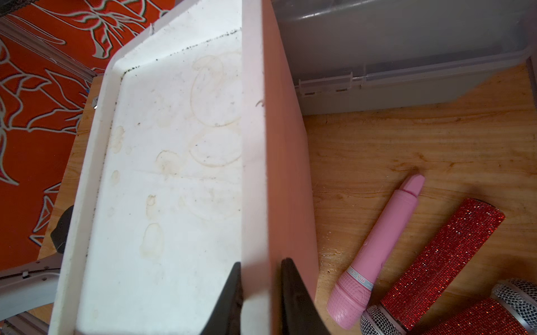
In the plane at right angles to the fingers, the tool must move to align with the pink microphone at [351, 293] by 0.120 metres right and 0.182 metres down.
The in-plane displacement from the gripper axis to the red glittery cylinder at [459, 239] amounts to 0.252 metres right and 0.103 metres down.
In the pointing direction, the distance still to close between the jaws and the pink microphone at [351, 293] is 0.098 metres.
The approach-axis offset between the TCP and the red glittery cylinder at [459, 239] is 0.117 metres.
